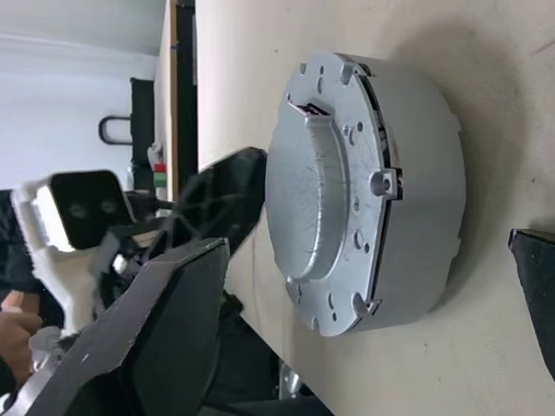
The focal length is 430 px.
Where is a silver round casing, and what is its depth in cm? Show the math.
Location: (367, 182)
Edges: (365, 58), (365, 328)
Size in pixels = 328 - 58 = 270 px
True size: about 7.0 cm
Distance from the camera = focal length * true size / size in pixels = 430 * 7.0 / 270 = 11.1 cm
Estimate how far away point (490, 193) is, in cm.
11.6
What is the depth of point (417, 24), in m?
0.15
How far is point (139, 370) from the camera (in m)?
0.06
